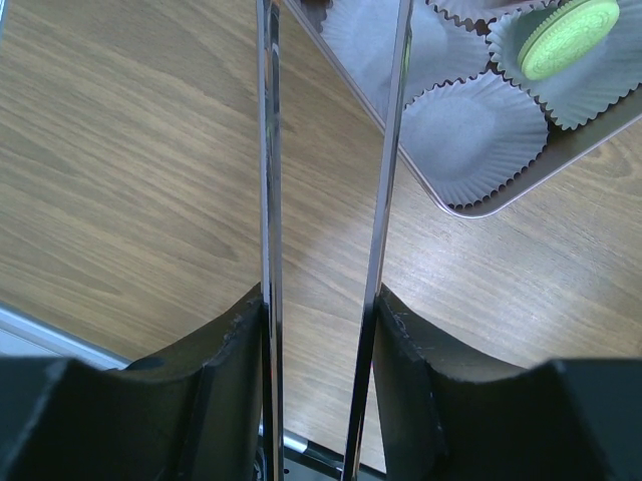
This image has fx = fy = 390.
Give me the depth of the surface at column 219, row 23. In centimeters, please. About 21.1 centimeters.
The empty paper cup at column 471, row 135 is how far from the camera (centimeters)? About 22.1 centimeters.
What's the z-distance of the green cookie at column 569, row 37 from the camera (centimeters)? About 17.9 centimeters.
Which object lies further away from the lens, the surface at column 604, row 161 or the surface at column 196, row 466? The surface at column 604, row 161.
